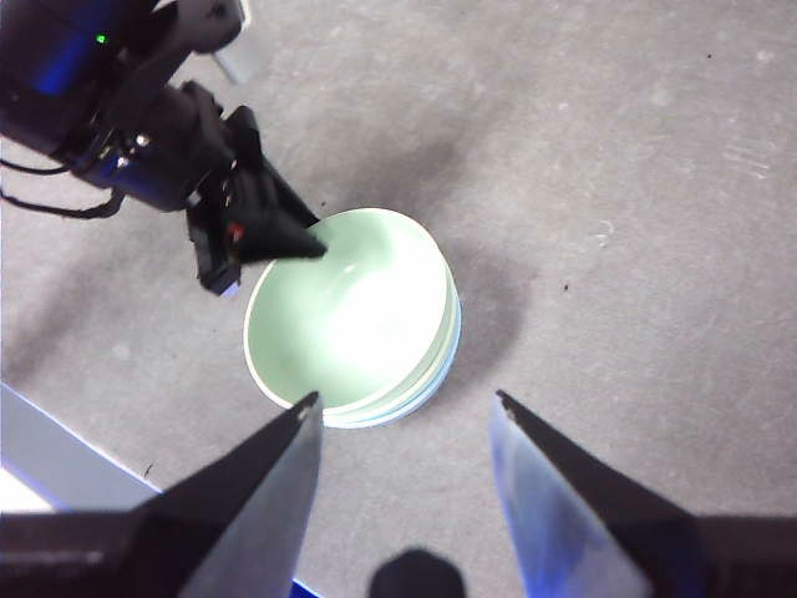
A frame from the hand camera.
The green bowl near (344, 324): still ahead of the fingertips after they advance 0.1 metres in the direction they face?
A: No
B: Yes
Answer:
B: Yes
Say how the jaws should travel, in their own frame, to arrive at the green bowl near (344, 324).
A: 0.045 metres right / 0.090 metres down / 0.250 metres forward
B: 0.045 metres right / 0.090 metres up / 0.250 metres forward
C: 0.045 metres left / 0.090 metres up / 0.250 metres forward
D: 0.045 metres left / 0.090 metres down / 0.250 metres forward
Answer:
D: 0.045 metres left / 0.090 metres down / 0.250 metres forward
